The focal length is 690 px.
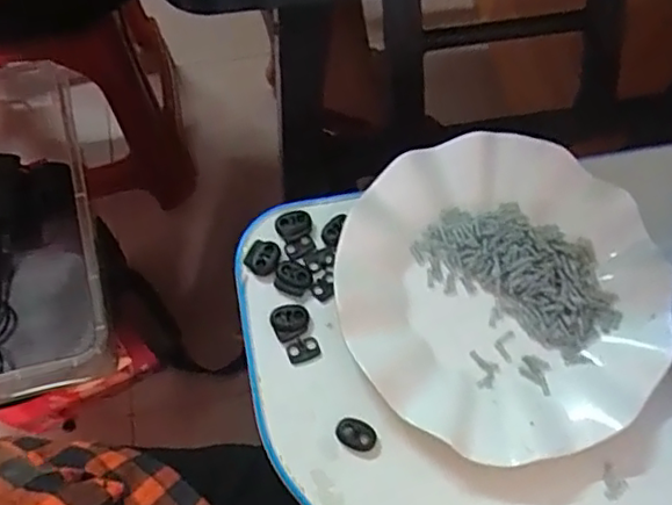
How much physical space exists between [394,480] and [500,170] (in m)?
0.194

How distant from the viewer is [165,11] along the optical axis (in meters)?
1.152

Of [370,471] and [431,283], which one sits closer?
[370,471]

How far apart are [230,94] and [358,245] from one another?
963 millimetres

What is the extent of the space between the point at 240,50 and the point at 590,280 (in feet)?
3.113

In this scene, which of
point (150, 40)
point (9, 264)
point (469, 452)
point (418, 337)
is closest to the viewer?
point (469, 452)

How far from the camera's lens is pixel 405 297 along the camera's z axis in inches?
15.53

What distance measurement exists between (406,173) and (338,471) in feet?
0.575

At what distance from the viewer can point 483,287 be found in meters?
0.404

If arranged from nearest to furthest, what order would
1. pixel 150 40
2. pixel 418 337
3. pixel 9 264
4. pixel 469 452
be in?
1. pixel 469 452
2. pixel 418 337
3. pixel 9 264
4. pixel 150 40

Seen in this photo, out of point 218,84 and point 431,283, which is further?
point 218,84

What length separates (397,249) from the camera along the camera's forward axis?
407 mm

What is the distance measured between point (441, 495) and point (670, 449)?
0.129 meters

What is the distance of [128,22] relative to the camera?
3.869 feet

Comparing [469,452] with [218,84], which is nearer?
[469,452]

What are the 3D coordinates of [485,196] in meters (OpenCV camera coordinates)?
(0.092, -0.034, 0.428)

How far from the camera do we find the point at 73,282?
72.7 centimetres

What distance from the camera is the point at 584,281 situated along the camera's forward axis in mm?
398

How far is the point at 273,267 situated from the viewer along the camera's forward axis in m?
0.404

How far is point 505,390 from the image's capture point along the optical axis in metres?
0.377

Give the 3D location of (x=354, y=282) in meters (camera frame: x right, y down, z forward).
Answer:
(0.010, 0.017, 0.388)

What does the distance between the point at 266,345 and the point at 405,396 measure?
83mm

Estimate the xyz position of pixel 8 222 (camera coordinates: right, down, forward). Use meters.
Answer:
(-0.344, -0.032, 0.724)
